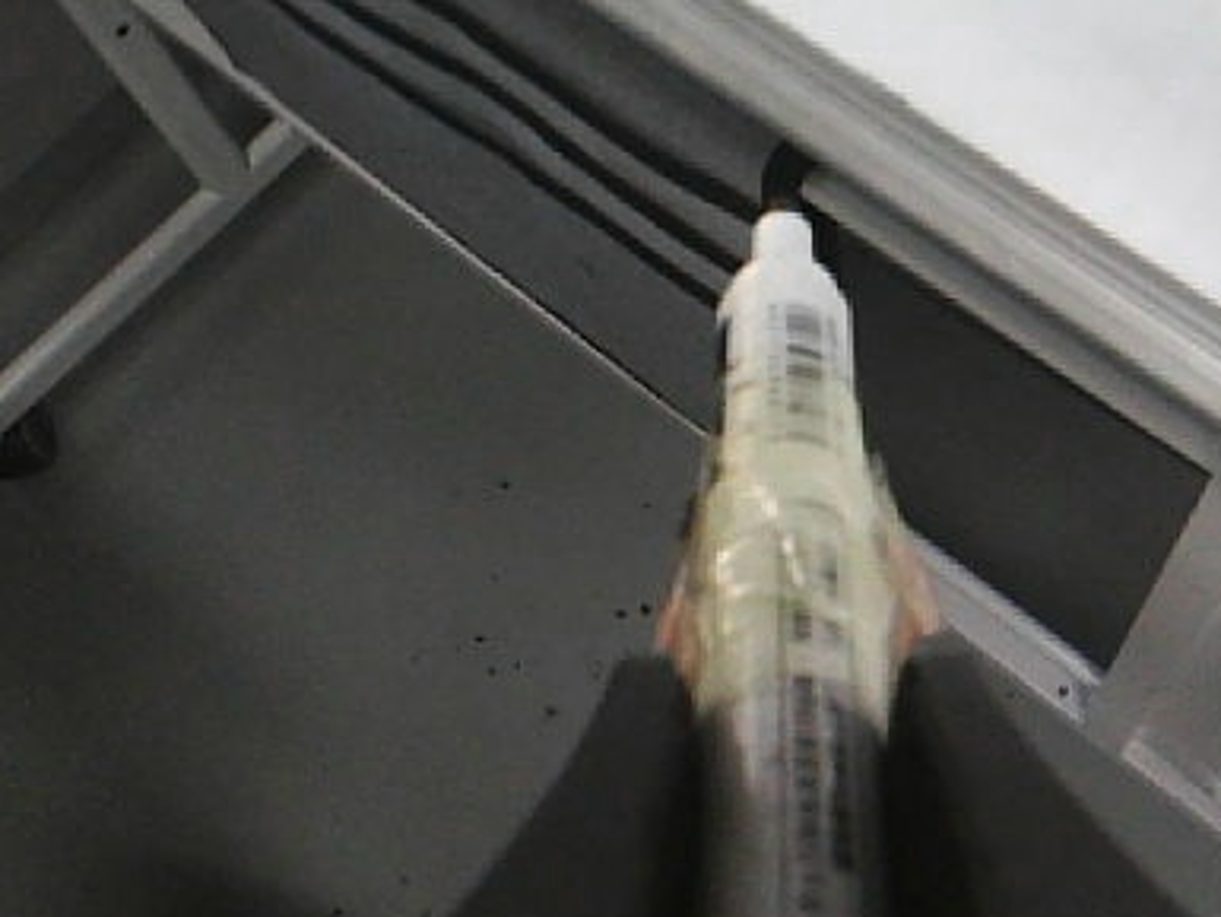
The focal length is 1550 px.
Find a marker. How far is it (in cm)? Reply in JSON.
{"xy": [794, 417], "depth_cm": 14.1}
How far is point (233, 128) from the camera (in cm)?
118.6
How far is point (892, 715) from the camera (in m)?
0.105
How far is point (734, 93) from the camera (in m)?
0.314
